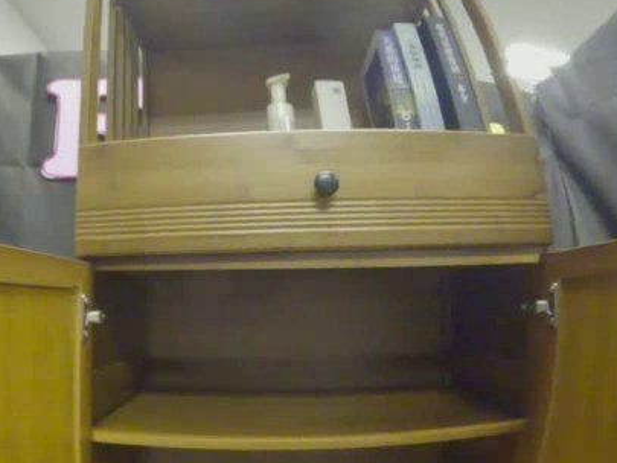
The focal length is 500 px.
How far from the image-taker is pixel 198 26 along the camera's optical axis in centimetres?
89.3

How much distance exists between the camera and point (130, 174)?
54.5 cm

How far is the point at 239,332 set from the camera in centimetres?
85.7

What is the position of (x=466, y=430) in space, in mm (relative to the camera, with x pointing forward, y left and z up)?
(551, -223, -268)

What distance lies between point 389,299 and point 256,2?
0.67 meters

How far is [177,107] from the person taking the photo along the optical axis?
3.077 feet

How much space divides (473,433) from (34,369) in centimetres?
52.5

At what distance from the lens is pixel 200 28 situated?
0.90 meters

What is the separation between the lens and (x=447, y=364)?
0.90 m

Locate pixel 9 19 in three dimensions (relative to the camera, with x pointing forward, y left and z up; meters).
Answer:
(1.962, 1.424, 1.327)

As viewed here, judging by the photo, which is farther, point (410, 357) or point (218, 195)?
point (410, 357)

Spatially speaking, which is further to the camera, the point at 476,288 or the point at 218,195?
the point at 476,288

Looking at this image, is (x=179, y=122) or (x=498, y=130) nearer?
(x=498, y=130)

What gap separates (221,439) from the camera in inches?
19.74

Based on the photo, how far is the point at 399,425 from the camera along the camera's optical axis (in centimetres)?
57.8

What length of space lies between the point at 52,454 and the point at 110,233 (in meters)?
0.29

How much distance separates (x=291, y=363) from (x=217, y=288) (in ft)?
0.69
